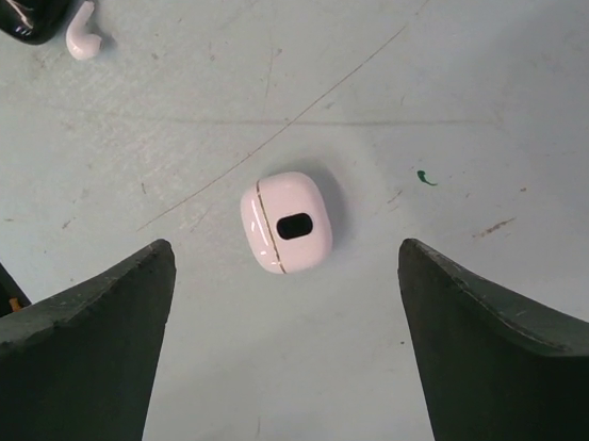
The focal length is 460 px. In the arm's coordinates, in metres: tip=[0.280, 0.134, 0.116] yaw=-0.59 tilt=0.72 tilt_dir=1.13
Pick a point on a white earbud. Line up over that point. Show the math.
White earbud: pixel (83, 43)
Where the gripper would land: (310, 197)
Gap right in the picture ≈ -0.123 m
Gap up in the picture ≈ 0.084 m
Picture right, in the arm's axes = (cos(yaw), sin(yaw)) = (cos(-0.59), sin(-0.59)) = (0.831, -0.556)
Picture up, in the arm's axes = (-sin(yaw), cos(yaw)) = (0.556, 0.831)
Move = gap right × picture right + gap up × picture up = -0.123 × (0.831, -0.556) + 0.084 × (0.556, 0.831) = (-0.056, 0.138) m
New position = tip + move = (0.280, 0.134) + (-0.056, 0.138) = (0.224, 0.272) m
Length of the move = √((-0.056)² + 0.138²) = 0.149 m
Already lined up (within 0.02 m)? 0.149 ≥ 0.02, so no
